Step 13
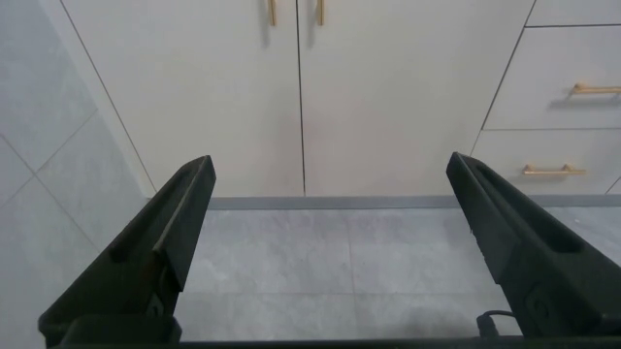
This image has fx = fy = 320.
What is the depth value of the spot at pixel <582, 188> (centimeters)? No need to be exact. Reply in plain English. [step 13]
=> Looking through the camera, the spot at pixel <582, 188> is about 88 centimeters away.
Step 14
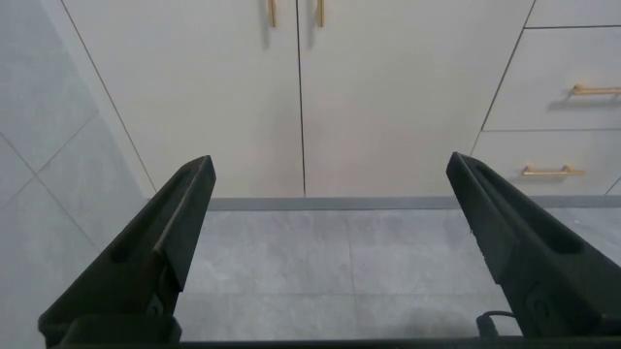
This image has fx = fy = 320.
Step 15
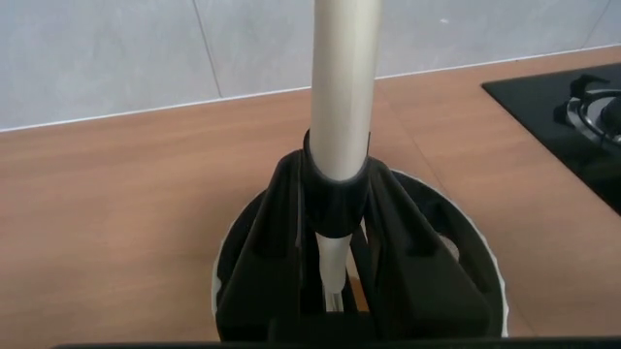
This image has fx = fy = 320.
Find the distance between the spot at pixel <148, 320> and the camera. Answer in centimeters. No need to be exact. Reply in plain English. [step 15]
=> From where the picture was taken, the spot at pixel <148, 320> is about 33 centimeters away.
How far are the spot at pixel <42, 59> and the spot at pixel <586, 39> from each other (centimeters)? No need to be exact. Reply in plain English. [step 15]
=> Measured in 3D, the distance from the spot at pixel <42, 59> to the spot at pixel <586, 39> is 109 centimeters.
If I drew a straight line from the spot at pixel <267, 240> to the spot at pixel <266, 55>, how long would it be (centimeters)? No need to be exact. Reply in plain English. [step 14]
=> The estimated distance from the spot at pixel <266, 55> to the spot at pixel <267, 240> is 55 centimeters.
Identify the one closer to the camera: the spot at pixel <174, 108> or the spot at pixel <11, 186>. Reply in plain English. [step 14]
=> The nearer to the camera, of the spot at pixel <174, 108> and the spot at pixel <11, 186>, is the spot at pixel <11, 186>.
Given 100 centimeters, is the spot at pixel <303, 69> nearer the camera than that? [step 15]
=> yes
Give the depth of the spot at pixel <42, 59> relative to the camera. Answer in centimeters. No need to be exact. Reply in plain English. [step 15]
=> The scene depth at the spot at pixel <42, 59> is 51 centimeters.
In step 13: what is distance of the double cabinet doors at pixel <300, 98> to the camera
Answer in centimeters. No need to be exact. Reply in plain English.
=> The distance from the camera to the double cabinet doors at pixel <300, 98> is 67 centimeters.
